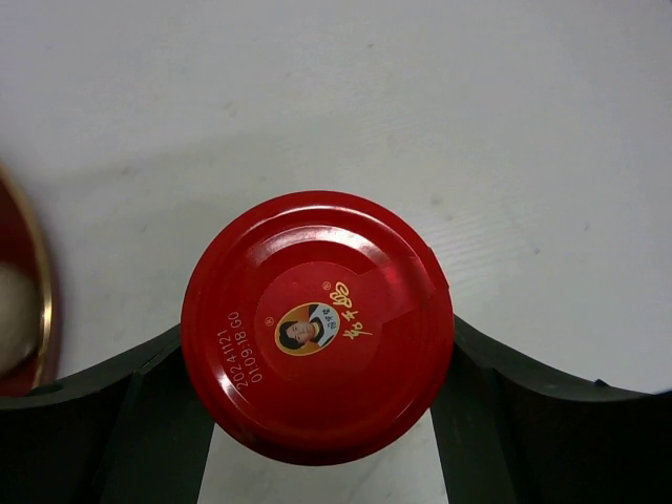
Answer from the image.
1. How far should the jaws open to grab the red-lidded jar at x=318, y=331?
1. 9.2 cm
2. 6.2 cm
2
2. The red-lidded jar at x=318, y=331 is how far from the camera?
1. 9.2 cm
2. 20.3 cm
1
